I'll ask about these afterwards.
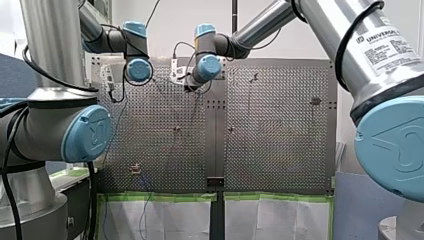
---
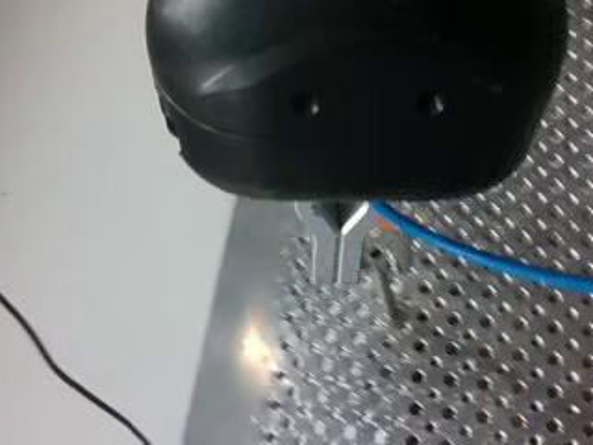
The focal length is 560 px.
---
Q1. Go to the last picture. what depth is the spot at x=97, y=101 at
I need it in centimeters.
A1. The z-distance from the camera to the spot at x=97, y=101 is 52.1 centimeters.

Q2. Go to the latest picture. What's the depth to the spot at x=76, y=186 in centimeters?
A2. The depth of the spot at x=76, y=186 is 48.8 centimeters.

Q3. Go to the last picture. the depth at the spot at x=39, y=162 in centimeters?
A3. Judging by eye, the spot at x=39, y=162 is 50.8 centimeters from the camera.

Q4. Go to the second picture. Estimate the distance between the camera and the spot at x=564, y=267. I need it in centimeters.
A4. From the lens, the spot at x=564, y=267 is about 36.7 centimeters away.

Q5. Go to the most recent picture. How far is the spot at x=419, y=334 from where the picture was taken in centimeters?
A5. The spot at x=419, y=334 is at a depth of 37.1 centimeters.

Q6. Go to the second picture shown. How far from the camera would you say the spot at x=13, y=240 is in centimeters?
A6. The spot at x=13, y=240 has a depth from the camera of 48.1 centimeters.

